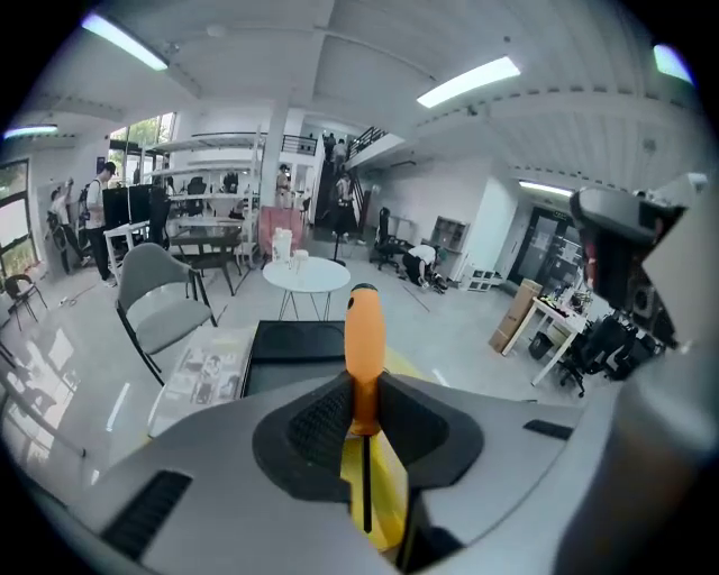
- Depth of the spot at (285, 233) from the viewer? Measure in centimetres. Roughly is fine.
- 89 centimetres
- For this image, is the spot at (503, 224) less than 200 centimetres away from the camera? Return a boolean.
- False
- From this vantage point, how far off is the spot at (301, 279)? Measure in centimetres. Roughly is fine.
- 84 centimetres
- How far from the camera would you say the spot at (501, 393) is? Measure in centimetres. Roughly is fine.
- 114 centimetres
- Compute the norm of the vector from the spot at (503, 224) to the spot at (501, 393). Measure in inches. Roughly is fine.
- 153 inches
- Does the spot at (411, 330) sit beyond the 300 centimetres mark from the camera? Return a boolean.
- False
